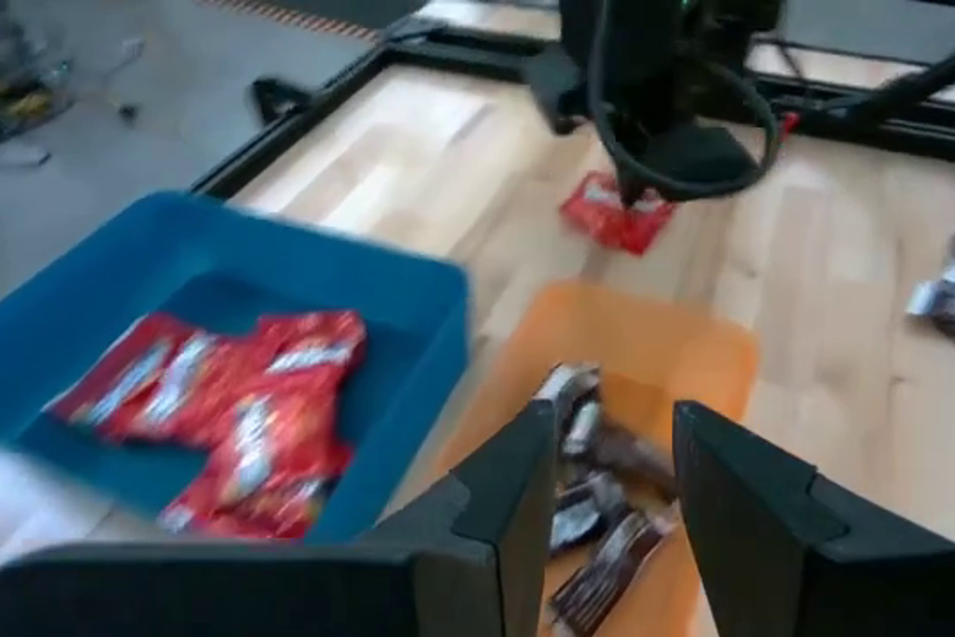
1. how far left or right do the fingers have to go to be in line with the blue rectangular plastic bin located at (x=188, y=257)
290 mm to the left
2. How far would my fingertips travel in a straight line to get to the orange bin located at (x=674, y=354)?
240 mm
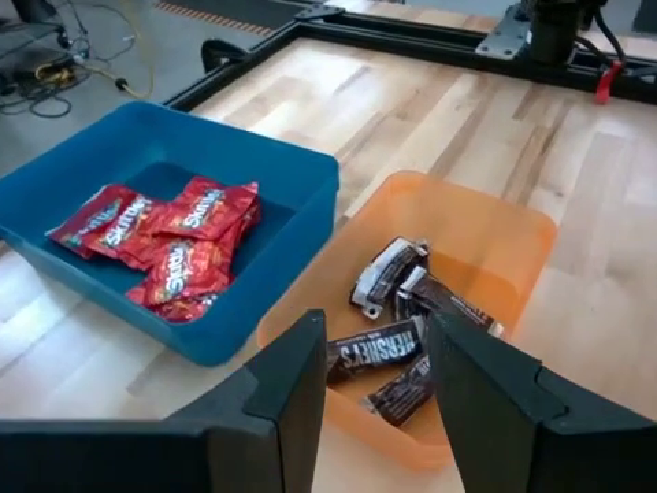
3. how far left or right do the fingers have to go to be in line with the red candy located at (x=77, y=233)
246 mm to the left
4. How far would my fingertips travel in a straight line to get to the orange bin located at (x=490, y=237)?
257 mm
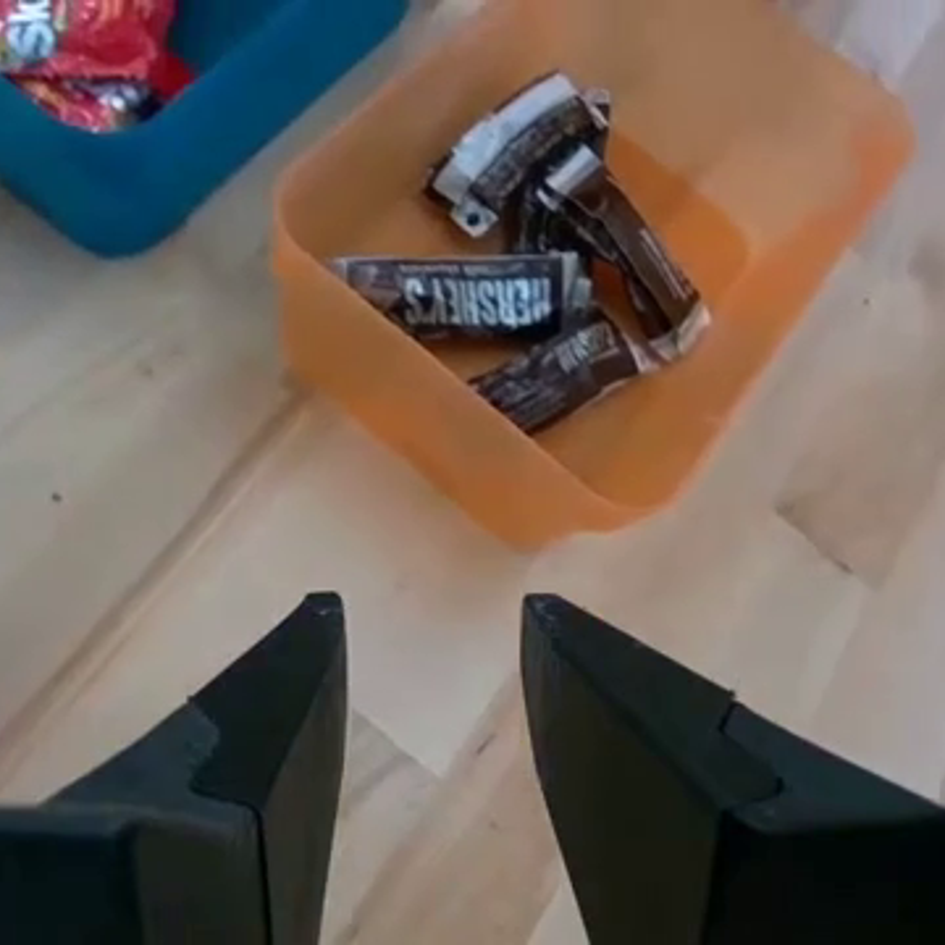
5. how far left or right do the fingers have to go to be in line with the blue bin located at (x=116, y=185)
75 mm to the left
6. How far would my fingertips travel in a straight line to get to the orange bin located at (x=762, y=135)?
271 mm
